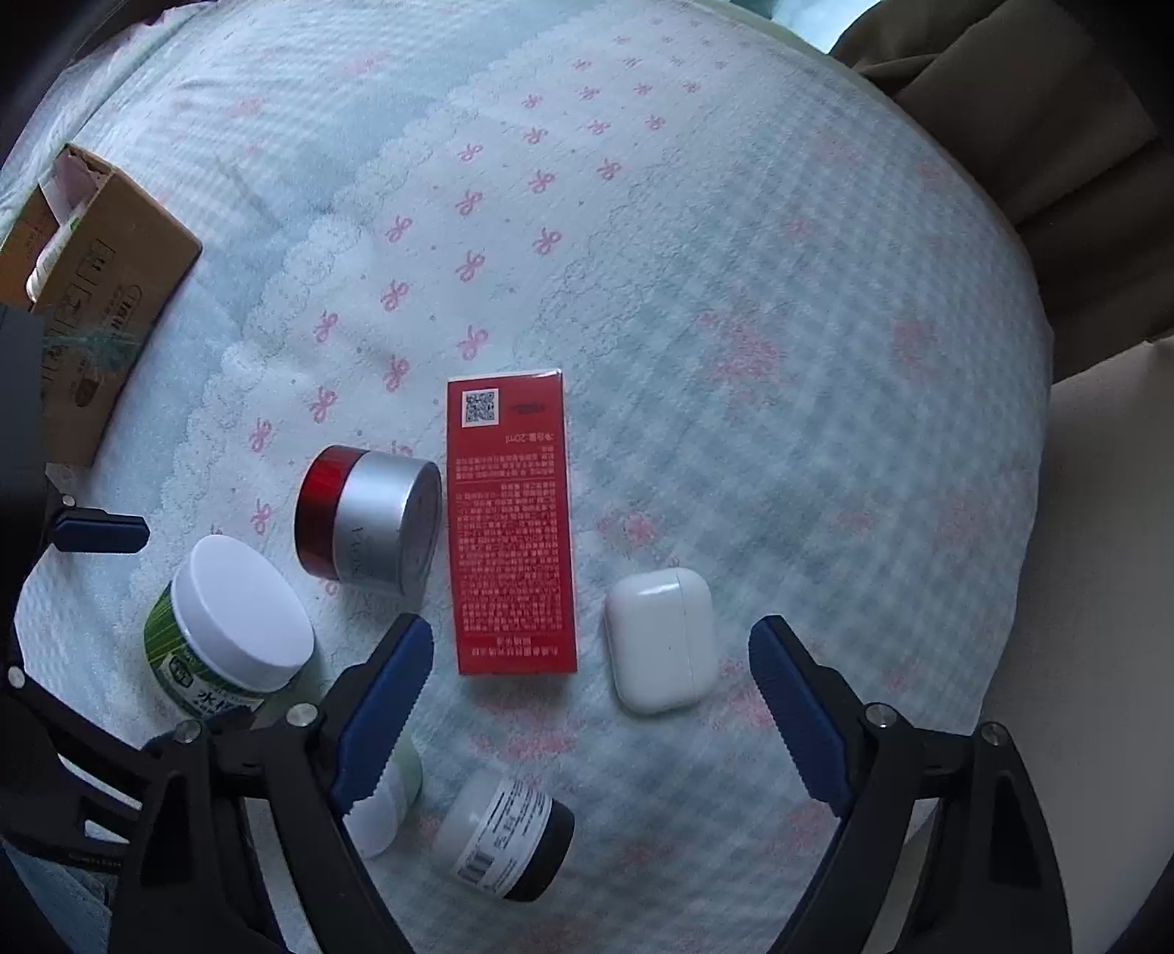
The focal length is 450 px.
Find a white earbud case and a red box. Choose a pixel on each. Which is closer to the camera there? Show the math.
White earbud case: at (661, 639), depth ≈ 17.5 cm
Red box: at (514, 529), depth ≈ 15.0 cm
Comparison: 15.0 < 17.5
Closer to the camera: red box
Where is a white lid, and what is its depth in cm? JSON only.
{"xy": [228, 632], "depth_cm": 11.7}
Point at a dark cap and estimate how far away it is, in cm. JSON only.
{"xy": [546, 854], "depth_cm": 13.1}
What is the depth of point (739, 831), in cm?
18.1
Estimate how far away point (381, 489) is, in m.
0.14
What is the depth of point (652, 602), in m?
0.18
